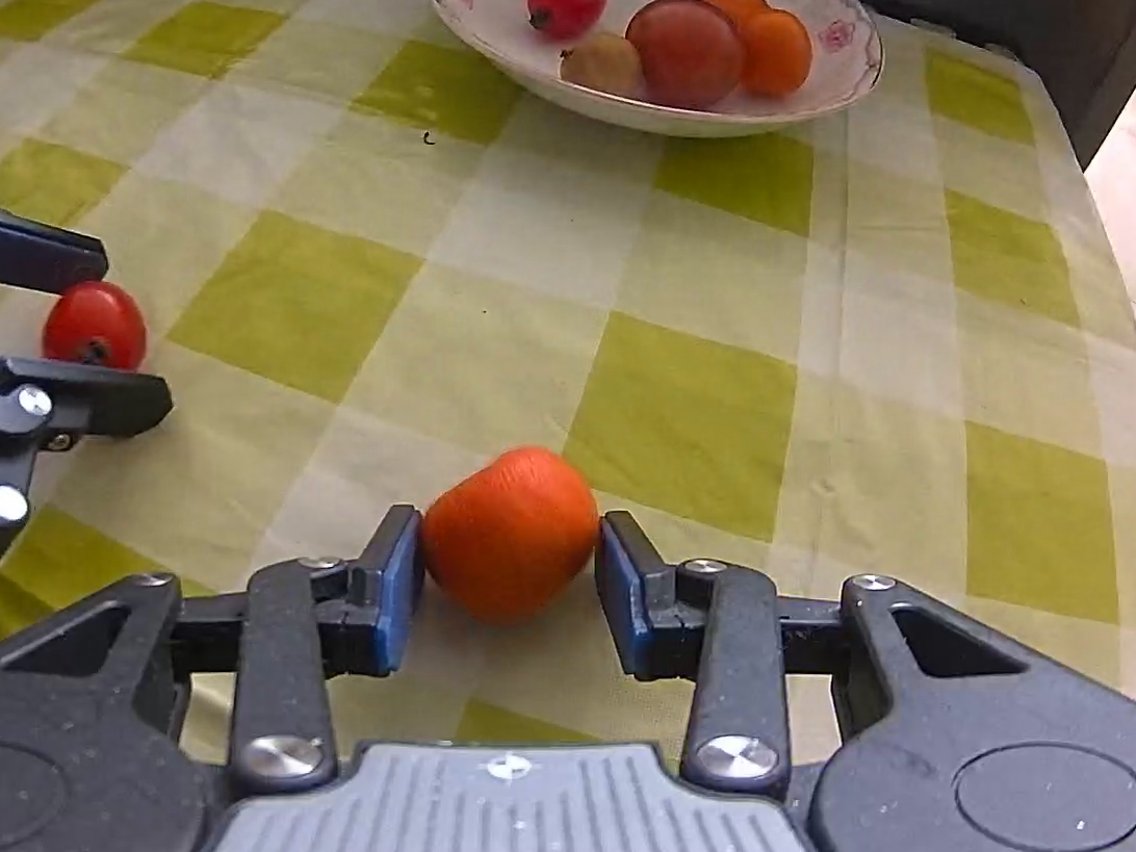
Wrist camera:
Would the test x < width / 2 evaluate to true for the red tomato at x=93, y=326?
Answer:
yes
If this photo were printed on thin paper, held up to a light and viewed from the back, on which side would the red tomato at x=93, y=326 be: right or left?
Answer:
right
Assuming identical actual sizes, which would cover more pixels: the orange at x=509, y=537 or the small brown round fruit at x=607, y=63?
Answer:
the orange
